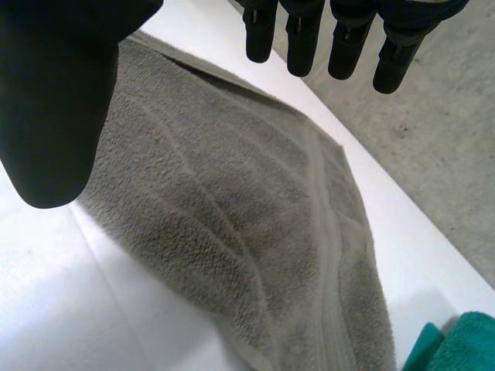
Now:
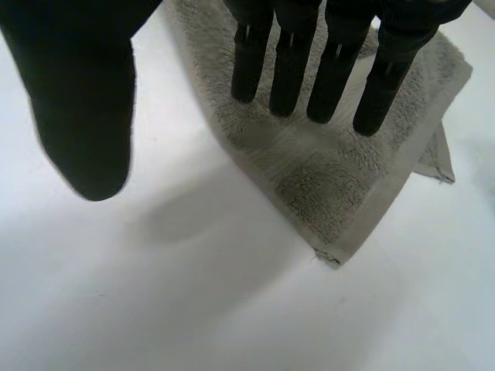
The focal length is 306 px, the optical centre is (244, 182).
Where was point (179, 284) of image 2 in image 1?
out of view
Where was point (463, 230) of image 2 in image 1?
out of view
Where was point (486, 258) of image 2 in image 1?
out of view
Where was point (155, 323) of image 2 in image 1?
out of view
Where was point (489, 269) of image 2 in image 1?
out of view
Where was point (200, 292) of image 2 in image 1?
out of view
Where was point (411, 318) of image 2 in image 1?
out of view
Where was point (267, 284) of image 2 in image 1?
out of view
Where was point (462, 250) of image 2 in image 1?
out of view
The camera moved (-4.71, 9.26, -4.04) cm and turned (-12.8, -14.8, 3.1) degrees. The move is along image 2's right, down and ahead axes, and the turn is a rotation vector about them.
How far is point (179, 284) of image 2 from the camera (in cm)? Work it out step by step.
Match in image 1: out of view, so can't triangulate
Depth ≈ 16.5 cm
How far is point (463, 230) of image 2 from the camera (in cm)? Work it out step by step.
Match in image 1: out of view, so can't triangulate
Depth ≈ 24.1 cm
